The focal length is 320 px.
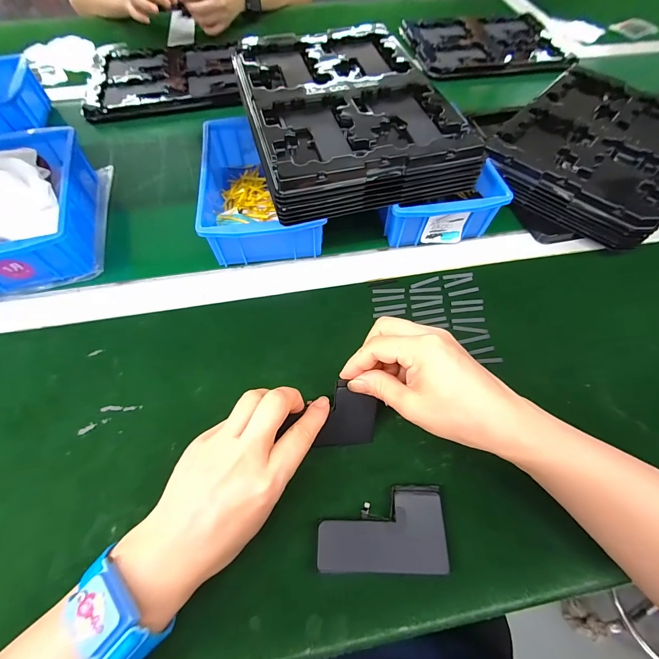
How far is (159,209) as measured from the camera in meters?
0.438

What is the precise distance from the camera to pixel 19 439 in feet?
0.908

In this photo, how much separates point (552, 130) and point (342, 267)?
382 mm

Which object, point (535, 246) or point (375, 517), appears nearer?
point (375, 517)

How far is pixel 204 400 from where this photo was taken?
12.00 inches

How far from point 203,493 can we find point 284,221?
24.5 centimetres

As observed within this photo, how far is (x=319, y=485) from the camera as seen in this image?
0.847 ft

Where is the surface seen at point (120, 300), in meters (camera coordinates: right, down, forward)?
(-0.230, -0.032, 0.351)

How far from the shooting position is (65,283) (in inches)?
14.16

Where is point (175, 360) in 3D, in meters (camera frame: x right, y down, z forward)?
(-0.156, 0.031, 0.322)

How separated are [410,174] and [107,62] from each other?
62.7cm

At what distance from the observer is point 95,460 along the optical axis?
0.899ft

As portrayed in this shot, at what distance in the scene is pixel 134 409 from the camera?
0.965 ft

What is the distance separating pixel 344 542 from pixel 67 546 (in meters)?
0.284

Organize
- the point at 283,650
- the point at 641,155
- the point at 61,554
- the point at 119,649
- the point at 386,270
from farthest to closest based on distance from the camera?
the point at 641,155 > the point at 386,270 > the point at 61,554 > the point at 283,650 > the point at 119,649

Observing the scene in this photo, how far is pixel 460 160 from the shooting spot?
322mm

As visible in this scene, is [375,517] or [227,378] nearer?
[375,517]

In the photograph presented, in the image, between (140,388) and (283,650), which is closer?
(283,650)

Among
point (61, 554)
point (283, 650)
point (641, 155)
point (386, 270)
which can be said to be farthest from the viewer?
point (641, 155)

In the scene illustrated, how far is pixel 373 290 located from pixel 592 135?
14.45 inches

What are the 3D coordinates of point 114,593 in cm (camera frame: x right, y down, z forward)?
(-11.6, 14.3, 17.3)

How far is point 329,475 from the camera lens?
262mm

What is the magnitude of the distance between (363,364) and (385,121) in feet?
0.861
